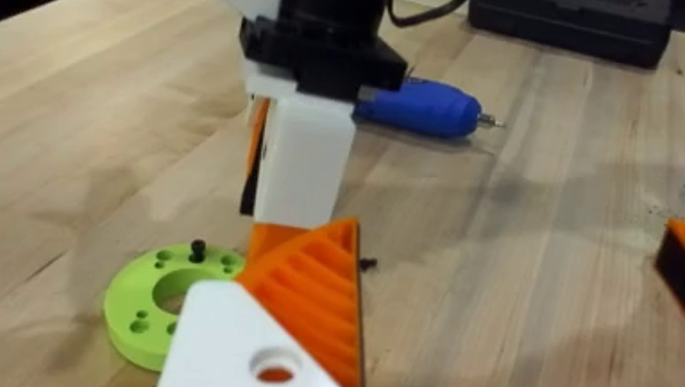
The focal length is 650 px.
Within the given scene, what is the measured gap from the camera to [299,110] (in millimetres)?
270

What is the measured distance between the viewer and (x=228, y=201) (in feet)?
1.591

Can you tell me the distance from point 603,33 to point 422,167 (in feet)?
1.237

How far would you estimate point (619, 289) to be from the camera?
0.441 meters

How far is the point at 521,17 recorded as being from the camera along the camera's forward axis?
0.812 meters

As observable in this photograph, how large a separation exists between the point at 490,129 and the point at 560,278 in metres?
0.211

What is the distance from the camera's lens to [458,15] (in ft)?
2.904

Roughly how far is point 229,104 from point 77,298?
0.270 meters

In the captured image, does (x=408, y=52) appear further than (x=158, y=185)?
Yes

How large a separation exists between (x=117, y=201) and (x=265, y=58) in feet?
0.817

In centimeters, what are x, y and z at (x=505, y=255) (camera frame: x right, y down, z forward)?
(11.6, 4.4, 46.0)

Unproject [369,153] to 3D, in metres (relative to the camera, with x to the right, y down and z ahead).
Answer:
(0.024, -0.035, 0.564)

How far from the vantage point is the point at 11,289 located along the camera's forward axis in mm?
391

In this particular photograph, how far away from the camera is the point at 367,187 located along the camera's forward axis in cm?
51.8

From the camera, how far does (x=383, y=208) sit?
0.496 metres

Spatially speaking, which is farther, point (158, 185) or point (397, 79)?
point (158, 185)
